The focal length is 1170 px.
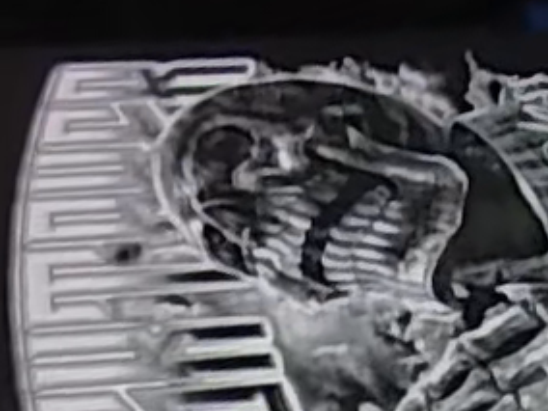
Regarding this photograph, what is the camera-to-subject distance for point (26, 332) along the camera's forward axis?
0.626 meters

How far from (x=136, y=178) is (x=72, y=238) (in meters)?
0.059

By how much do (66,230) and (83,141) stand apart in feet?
0.242

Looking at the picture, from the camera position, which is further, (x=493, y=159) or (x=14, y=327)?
(x=493, y=159)

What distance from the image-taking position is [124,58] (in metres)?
0.778

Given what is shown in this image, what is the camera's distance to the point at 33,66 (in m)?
0.771

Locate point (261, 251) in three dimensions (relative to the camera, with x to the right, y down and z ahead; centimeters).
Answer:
(-0.7, 2.7, 67.8)

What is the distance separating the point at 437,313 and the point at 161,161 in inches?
7.46

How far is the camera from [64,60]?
2.526 ft

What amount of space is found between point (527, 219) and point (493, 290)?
67 millimetres

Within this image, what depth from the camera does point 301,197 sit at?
707mm

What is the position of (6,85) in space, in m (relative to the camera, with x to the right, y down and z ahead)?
(-0.174, -0.078, 0.754)

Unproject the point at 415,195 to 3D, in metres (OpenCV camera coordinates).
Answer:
(0.086, -0.006, 0.716)

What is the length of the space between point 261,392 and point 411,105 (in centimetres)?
24.3

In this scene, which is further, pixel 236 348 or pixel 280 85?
pixel 280 85

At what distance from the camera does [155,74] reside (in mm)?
773

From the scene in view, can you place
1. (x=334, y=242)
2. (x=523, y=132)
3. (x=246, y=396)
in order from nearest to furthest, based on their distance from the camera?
(x=246, y=396)
(x=334, y=242)
(x=523, y=132)

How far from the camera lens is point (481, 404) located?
62.1 centimetres

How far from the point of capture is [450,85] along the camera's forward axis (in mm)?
784

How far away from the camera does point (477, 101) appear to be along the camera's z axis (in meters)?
0.778

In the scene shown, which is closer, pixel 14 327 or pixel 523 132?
pixel 14 327

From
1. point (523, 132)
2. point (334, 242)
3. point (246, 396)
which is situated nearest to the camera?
point (246, 396)

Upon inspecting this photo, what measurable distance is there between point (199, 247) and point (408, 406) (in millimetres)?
149
